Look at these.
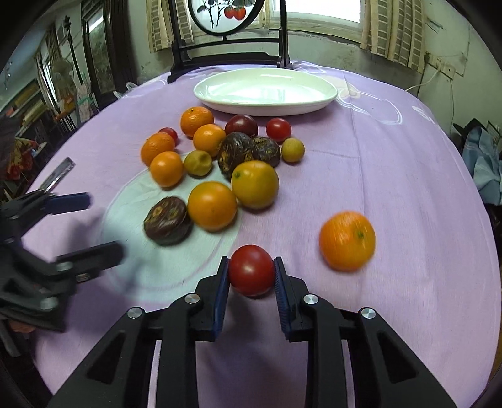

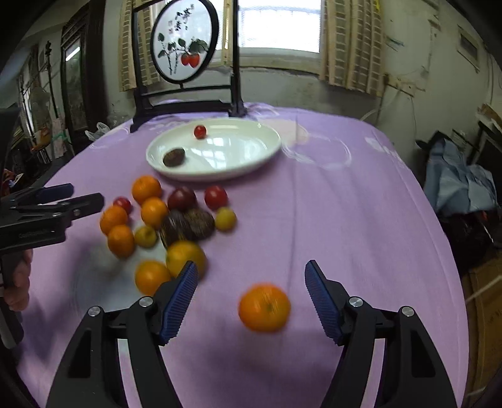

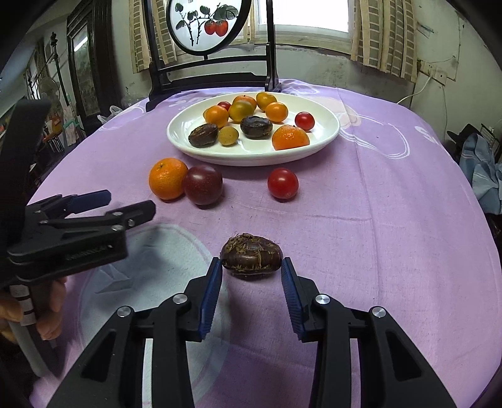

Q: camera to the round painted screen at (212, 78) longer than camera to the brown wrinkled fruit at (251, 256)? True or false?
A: true
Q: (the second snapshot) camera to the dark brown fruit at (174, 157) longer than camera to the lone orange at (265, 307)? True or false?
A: true
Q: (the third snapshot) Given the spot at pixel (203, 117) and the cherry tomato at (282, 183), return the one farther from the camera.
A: the spot at pixel (203, 117)
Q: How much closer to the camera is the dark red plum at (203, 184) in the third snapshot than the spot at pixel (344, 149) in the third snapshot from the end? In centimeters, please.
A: 4.5 cm
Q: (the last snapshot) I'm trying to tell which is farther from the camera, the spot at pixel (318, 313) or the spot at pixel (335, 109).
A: the spot at pixel (335, 109)
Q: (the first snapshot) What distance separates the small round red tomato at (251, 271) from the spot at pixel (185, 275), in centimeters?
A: 6.0 cm
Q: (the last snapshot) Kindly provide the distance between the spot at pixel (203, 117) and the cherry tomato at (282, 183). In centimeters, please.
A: 23.0 cm
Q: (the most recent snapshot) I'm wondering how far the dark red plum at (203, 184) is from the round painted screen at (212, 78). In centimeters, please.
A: 41.2 cm
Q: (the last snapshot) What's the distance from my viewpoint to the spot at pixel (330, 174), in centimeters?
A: 20.9 cm
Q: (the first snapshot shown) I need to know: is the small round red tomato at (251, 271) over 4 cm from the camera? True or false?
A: true
